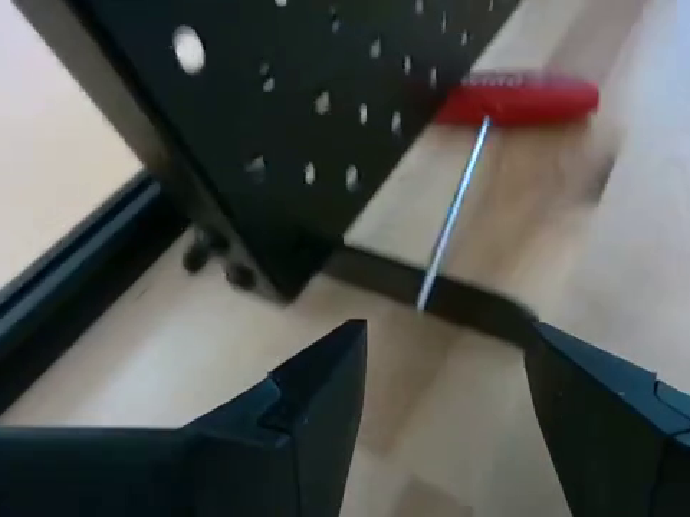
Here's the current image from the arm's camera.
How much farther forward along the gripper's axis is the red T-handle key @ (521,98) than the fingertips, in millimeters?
101 millimeters
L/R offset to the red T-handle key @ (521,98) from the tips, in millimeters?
right: 36 millimeters
